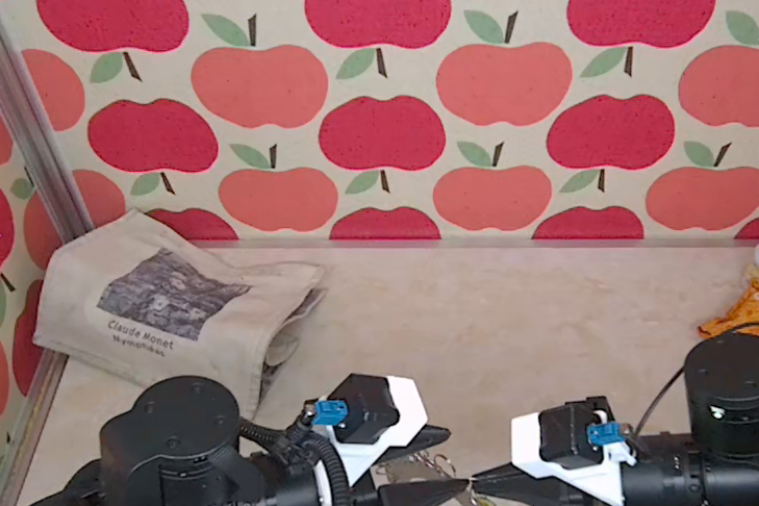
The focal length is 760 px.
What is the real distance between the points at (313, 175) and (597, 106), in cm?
43.5
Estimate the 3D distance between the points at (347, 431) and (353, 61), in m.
0.76
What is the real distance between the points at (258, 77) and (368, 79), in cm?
15.3
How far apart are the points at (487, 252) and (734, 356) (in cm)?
80.6
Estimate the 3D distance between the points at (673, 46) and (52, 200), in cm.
94.0
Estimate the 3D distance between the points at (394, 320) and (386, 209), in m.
0.20
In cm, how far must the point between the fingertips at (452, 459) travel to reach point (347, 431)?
13.7
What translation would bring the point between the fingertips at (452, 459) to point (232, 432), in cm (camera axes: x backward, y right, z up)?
13.4, -12.4, 4.0
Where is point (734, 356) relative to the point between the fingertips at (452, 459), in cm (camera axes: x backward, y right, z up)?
9.1, 15.9, 7.7
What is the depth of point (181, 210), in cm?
123.6
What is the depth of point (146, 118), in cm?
110.0
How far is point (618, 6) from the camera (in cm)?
99.4
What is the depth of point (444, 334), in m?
1.13
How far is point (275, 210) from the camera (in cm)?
123.4
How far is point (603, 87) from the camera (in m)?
1.08
